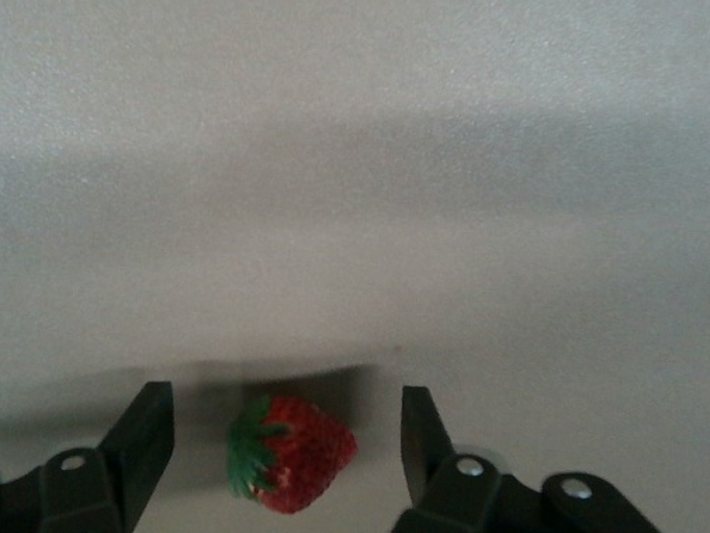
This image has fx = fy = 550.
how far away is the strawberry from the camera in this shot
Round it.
Looks like 6 in.
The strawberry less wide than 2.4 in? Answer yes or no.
Yes.
